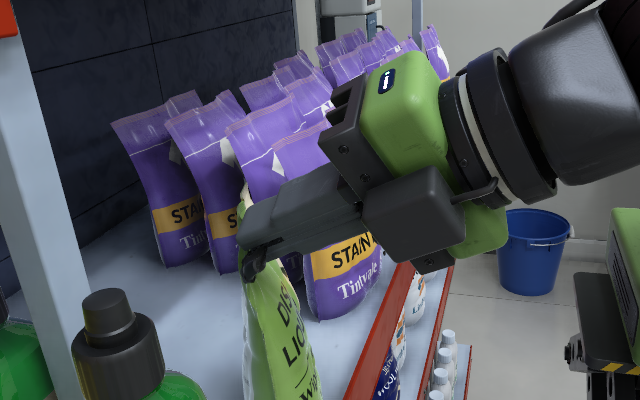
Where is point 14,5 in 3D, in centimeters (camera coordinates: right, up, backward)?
(-34.4, 21.9, -62.5)

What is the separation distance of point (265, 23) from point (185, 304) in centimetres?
82.7

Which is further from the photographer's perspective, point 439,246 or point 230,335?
point 230,335

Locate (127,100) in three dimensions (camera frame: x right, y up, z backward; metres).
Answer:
(-0.283, 0.146, -0.815)

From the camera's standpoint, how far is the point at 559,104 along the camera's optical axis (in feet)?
0.69

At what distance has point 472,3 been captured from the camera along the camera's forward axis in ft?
6.89

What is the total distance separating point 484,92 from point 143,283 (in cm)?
51.7

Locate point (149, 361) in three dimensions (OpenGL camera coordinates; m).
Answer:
(-0.071, -0.068, -0.232)

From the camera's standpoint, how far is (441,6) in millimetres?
2139

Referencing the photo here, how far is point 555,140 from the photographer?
21.4 cm

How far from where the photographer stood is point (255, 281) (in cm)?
32.5

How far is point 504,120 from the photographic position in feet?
0.71

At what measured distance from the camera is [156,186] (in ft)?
2.06

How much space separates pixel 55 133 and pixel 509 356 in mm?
1593

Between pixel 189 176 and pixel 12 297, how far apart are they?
9.54 inches

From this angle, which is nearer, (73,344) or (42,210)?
(73,344)

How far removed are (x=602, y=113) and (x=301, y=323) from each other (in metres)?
0.24

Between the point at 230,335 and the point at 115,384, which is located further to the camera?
the point at 230,335

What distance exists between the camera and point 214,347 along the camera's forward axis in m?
0.52

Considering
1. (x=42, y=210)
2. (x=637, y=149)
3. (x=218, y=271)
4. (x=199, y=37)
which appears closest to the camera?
(x=637, y=149)

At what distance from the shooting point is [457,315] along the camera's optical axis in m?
2.05

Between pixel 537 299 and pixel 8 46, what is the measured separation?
214.0cm

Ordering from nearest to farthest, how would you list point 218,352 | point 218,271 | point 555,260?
1. point 218,352
2. point 218,271
3. point 555,260
